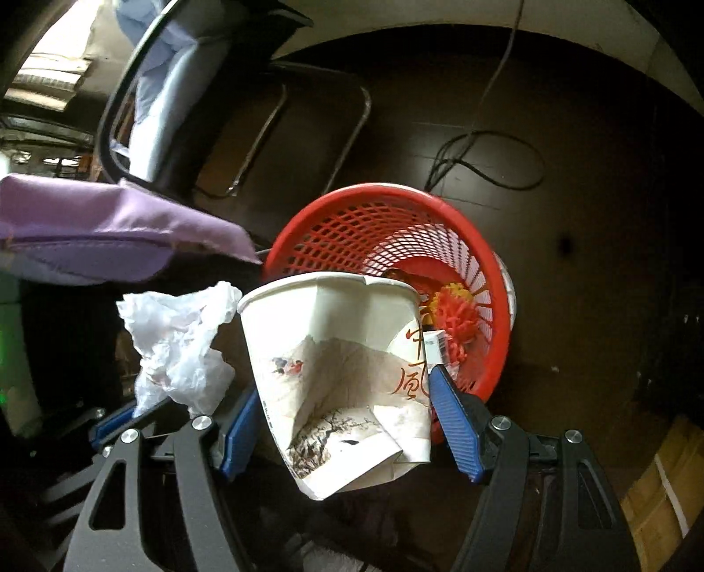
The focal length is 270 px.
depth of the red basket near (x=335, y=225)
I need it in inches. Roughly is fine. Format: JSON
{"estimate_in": 9}
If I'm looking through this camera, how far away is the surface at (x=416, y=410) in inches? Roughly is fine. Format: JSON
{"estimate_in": 4}
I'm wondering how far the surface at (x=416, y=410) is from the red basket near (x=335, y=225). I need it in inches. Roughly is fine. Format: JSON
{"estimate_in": 7}
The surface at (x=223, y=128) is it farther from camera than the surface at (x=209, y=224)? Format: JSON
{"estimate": true}
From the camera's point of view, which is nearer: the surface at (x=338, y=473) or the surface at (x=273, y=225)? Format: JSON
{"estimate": "surface at (x=338, y=473)"}
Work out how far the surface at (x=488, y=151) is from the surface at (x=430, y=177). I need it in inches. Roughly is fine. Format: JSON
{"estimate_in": 6}
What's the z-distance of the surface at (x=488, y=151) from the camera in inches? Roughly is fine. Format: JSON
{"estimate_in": 20}
